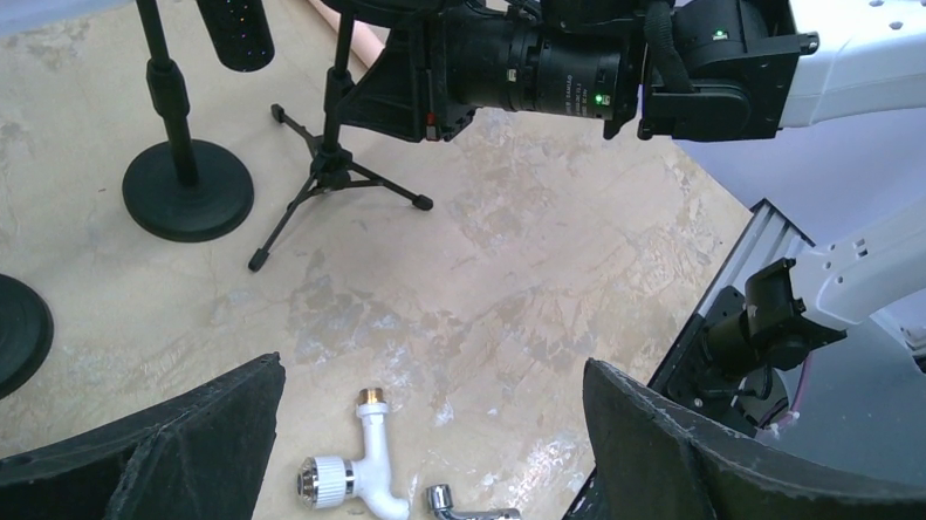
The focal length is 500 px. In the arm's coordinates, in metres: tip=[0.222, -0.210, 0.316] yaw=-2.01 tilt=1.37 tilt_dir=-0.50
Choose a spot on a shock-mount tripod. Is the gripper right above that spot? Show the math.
Shock-mount tripod: at (330, 169)
Spot straight below the gripper: (345, 491)
Error right in the image ~ -0.046 m
Error up in the image ~ 0.270 m
Image right, in the arm's axes = (cos(yaw), sin(yaw)) = (cos(-2.01), sin(-2.01)) = (-0.425, -0.905)
Image up, in the arm's axes = (-sin(yaw), cos(yaw)) = (0.905, -0.425)
Move = error right * image right + error up * image up = -0.046 * (-0.425, -0.905) + 0.270 * (0.905, -0.425) = (0.264, -0.073) m
New position = tip + move = (0.222, -0.210) + (0.264, -0.073) = (0.486, -0.283) m
Length of the move = sqrt(0.264**2 + (-0.073)**2) = 0.274 m
Lined up (within 0.02 m)? 0.274 >= 0.02, so no
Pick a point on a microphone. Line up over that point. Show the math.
Microphone: at (244, 47)
Spot straight below the gripper: (345, 491)
Error right in the image ~ -0.108 m
Error up in the image ~ 0.247 m
Image right, in the arm's axes = (cos(yaw), sin(yaw)) = (cos(-2.01), sin(-2.01)) = (-0.425, -0.905)
Image up, in the arm's axes = (-sin(yaw), cos(yaw)) = (0.905, -0.425)
Move = error right * image right + error up * image up = -0.108 * (-0.425, -0.905) + 0.247 * (0.905, -0.425) = (0.269, -0.007) m
New position = tip + move = (0.222, -0.210) + (0.269, -0.007) = (0.491, -0.217) m
Length of the move = sqrt(0.269**2 + (-0.007)**2) = 0.269 m
Lined up before moving (within 0.02 m)? 0.269 >= 0.02, so no
